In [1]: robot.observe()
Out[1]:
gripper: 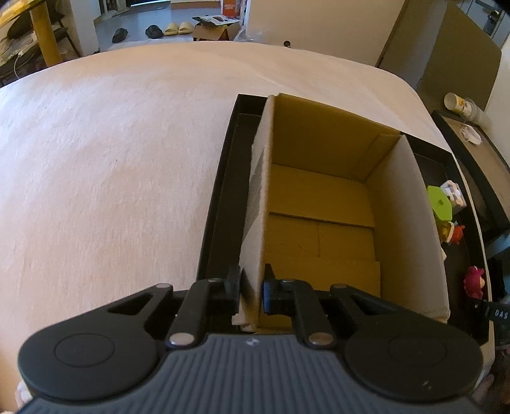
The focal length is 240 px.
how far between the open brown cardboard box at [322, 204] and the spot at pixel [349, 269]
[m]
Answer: 0.07 meters
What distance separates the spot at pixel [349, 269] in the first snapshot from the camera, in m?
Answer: 0.21 meters
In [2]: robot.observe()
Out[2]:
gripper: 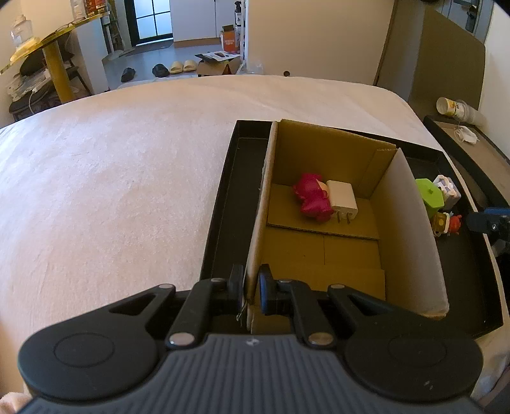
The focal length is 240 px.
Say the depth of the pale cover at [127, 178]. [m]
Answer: 0.32 meters
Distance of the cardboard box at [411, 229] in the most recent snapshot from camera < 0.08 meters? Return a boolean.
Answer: false
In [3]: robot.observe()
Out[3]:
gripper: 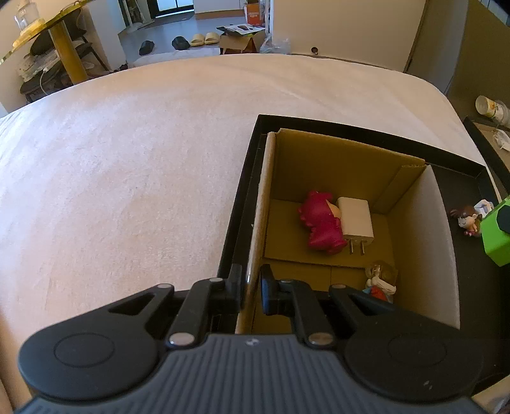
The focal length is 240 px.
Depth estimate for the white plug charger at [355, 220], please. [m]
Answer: 0.21 meters
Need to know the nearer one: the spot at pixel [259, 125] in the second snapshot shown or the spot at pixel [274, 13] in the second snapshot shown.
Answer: the spot at pixel [259, 125] in the second snapshot shown
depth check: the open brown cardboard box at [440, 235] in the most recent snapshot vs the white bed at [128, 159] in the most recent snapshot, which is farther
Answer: the white bed
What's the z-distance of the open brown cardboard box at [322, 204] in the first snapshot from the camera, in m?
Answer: 0.24 meters
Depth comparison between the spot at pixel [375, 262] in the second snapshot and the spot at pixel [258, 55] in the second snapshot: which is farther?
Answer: the spot at pixel [258, 55] in the second snapshot
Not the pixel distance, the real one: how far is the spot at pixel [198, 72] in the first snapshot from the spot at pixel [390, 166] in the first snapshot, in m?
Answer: 0.35 meters
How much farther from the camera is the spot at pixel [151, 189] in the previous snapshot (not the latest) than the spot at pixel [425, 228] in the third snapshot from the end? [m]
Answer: 0.14 meters
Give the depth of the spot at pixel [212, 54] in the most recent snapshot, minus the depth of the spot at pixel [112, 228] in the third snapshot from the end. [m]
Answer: 1.04 meters
